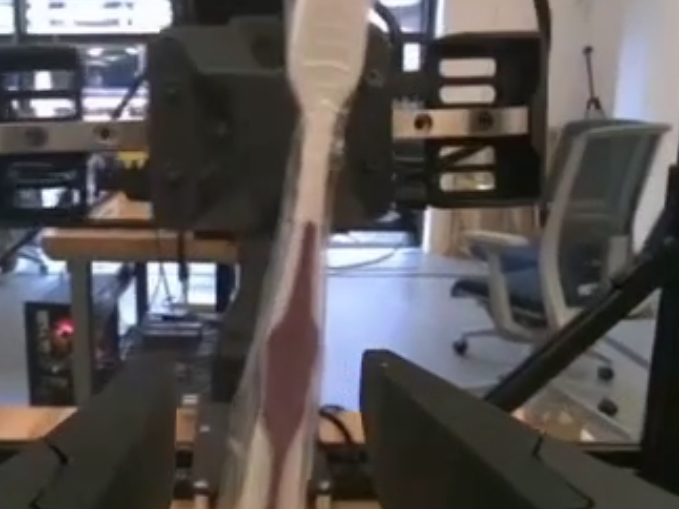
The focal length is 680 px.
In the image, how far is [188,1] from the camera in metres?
0.225

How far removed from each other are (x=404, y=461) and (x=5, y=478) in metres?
0.051

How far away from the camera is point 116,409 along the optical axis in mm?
78

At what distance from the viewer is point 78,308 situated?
188.8cm

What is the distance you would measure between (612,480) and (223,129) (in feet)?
0.480

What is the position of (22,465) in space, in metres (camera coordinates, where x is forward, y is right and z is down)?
(0.062, -0.031, 0.021)

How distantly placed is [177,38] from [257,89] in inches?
1.42

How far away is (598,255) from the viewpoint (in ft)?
8.035

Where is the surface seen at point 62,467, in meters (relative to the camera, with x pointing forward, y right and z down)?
(0.062, -0.027, 0.021)

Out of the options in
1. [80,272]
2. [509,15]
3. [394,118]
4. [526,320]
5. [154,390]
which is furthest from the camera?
[509,15]

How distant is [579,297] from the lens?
2.422 m

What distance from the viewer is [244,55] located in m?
0.194

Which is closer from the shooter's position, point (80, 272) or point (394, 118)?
point (394, 118)

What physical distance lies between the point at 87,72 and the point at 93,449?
16.8 cm

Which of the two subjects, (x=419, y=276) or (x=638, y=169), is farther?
(x=419, y=276)

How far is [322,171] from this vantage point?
13.4cm

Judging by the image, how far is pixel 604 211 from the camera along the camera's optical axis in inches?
98.13
